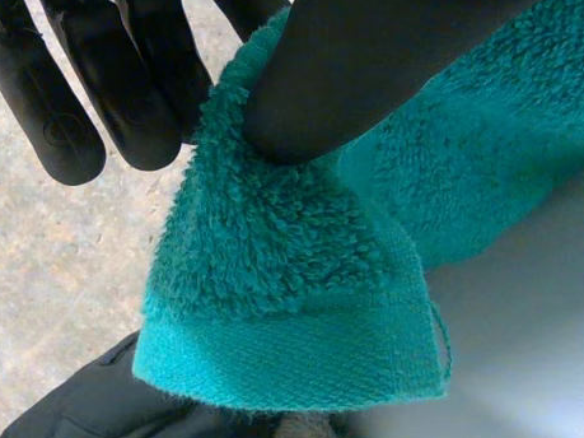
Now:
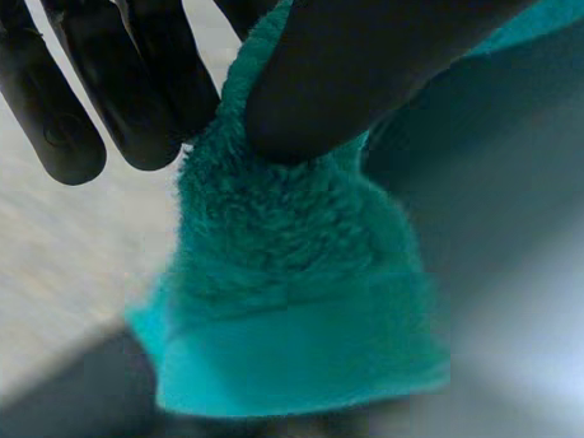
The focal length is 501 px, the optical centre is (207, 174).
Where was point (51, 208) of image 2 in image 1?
[84, 209]
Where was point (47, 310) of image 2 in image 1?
[80, 301]
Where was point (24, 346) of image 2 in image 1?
[59, 334]
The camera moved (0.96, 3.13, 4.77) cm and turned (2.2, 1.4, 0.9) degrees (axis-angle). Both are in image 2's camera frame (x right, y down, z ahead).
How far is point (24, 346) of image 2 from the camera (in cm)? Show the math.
In image 1: (59, 334)
Lens distortion: small
Without the rotation = (59, 334) rotated by (-2.2, -1.4, -0.9) degrees = (46, 359)
Disparity in x = 46 − 24 = 22 px
Pixels from centre = 46 − 207 = -161 px
Depth = (focal length × move right − pixels from centre × move ahead) ÷ disparity = (501 × 0.96 − (-161) × 4.77) ÷ 22 = (480.96 − (-767.97)) ÷ 22 = 1248.93 ÷ 22 = 56.8 cm
